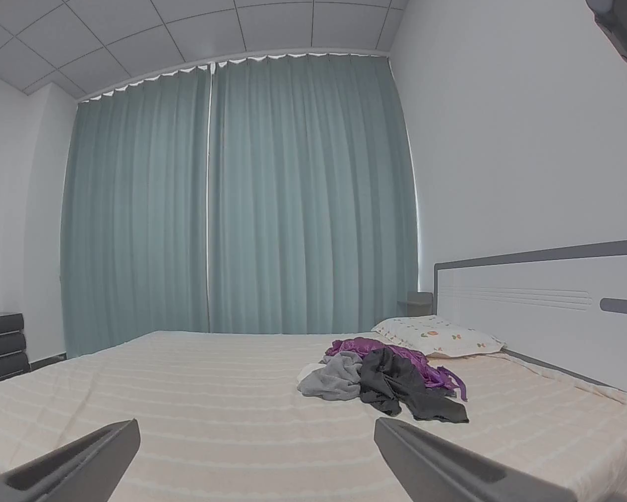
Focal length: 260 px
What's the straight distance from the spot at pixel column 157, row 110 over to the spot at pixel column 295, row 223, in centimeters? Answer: About 175.0 cm.
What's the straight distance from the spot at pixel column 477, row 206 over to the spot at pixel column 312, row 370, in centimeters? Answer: About 125.2 cm.
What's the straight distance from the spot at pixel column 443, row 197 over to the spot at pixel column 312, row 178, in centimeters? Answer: About 96.8 cm.
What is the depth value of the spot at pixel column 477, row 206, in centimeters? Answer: About 135.3 cm from the camera.
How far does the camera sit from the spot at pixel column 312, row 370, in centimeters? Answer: About 78.1 cm from the camera.
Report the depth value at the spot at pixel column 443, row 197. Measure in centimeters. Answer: Approximately 172.3 cm.
